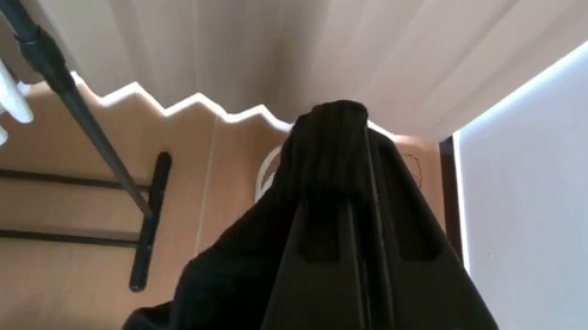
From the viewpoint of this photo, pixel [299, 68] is 107 cm away.
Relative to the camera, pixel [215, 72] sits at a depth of 114 cm.
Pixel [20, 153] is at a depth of 119 cm.
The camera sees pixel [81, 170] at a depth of 121 cm.
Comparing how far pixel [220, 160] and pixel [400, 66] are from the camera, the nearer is pixel [400, 66].
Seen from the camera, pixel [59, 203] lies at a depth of 116 cm.
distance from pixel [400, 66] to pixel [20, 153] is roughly 113 cm
